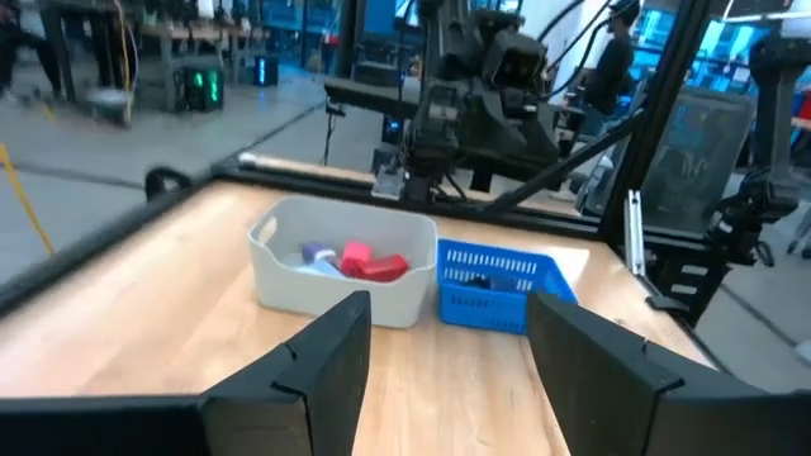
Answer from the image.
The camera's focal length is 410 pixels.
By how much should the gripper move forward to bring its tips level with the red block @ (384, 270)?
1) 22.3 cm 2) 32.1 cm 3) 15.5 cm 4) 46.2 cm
2) 32.1 cm
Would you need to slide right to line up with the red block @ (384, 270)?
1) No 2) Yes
1) No
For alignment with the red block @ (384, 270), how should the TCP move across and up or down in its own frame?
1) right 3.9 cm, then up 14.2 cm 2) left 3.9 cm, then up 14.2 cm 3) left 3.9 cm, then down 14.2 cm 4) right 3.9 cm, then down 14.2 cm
3) left 3.9 cm, then down 14.2 cm
